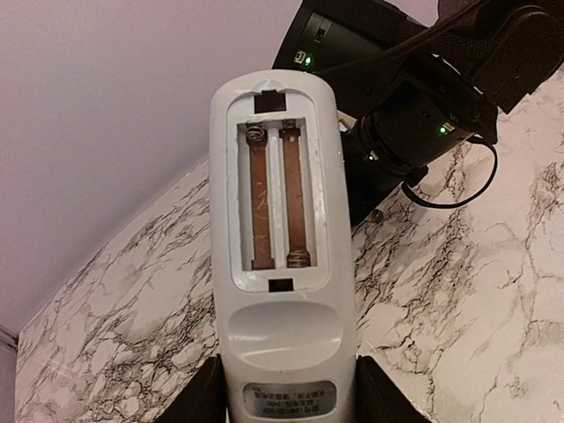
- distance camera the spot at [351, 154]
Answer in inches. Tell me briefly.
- The distance from the camera to the spot at [351, 154] is 8.3 in.
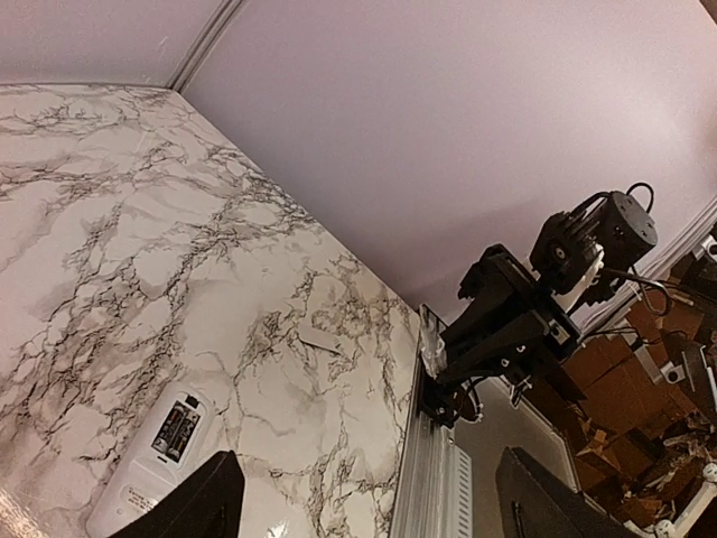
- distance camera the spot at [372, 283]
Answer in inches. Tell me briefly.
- The distance from the camera to the spot at [372, 283] is 27.0 in.
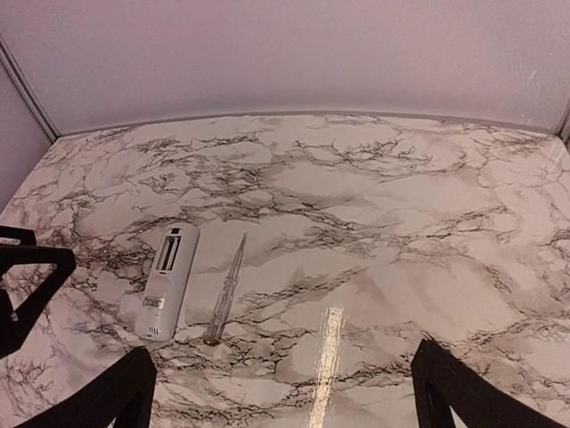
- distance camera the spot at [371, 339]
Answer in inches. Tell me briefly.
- The distance from the camera to the spot at [371, 339] is 10.0 in.
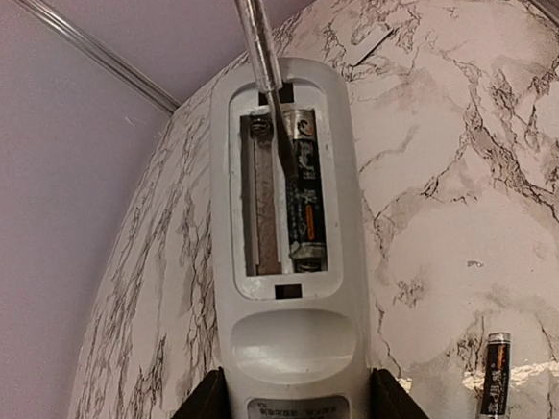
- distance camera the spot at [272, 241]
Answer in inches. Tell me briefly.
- The distance from the camera to the spot at [272, 241] is 3.4 in.
